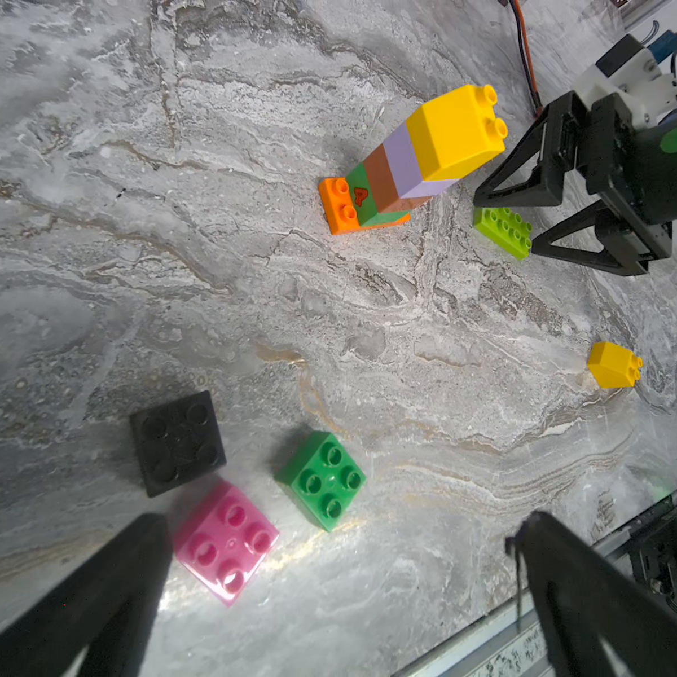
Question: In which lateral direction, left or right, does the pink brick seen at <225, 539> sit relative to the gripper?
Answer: Left.

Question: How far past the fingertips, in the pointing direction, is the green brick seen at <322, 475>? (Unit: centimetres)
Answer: Something like 7.3 cm.

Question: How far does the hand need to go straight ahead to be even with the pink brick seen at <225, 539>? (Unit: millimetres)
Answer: The pink brick seen at <225, 539> is 42 mm ahead.

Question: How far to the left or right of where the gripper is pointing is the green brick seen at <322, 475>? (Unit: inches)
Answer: Best guess: 0.5 in left.

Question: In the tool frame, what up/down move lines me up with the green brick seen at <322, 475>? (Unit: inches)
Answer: The gripper's vertical error to the green brick seen at <322, 475>, expressed in its own frame, is 2.4 in down.

